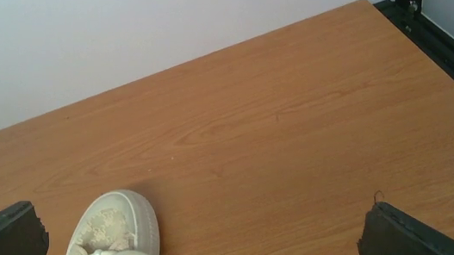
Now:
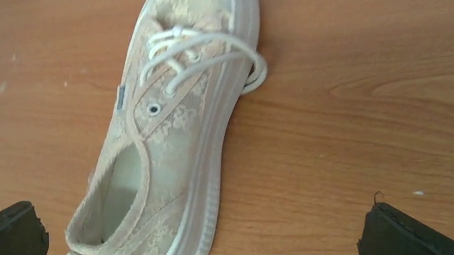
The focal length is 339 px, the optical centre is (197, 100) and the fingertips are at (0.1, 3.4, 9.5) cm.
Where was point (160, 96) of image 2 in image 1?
out of view
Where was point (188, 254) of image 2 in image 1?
out of view
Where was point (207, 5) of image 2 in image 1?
[118, 230]
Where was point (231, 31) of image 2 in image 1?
[136, 247]
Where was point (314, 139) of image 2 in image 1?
out of view
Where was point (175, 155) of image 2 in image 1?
out of view
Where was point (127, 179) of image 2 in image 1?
out of view
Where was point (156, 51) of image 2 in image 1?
out of view
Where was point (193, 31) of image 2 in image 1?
[109, 252]
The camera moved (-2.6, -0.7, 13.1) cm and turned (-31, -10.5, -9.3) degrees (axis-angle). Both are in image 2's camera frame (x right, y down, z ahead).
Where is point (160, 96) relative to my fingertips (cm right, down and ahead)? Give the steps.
In image 1: out of view, so can't triangulate
Depth by eye ≈ 21.5 cm
Right of the camera = (x − centre x) × depth ÷ focal length = (160 − 197) × 21.5 ÷ 339 = -2.3 cm
Down from the camera = (y − centre y) × depth ÷ focal length = (96 − 100) × 21.5 ÷ 339 = -0.3 cm
From the fingertips = (right, down, depth) − fingertips = (-2.3, -0.3, 21.5) − (0.1, 3.4, 9.5) = (-2.4, -3.7, 12.0) cm
Is that point where the fingertips would close? no
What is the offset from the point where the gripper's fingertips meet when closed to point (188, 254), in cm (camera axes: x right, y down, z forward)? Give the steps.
In image 1: out of view, so can't triangulate
Depth by eye ≈ 20.8 cm
Right of the camera ≈ -0.6 cm
Down from the camera ≈ 9.6 cm
From the fingertips = (right, down, depth) − fingertips = (-0.6, 9.6, 20.8) − (0.1, 3.4, 9.5) = (-0.7, 6.2, 11.3) cm
Is that point where the fingertips would close? no
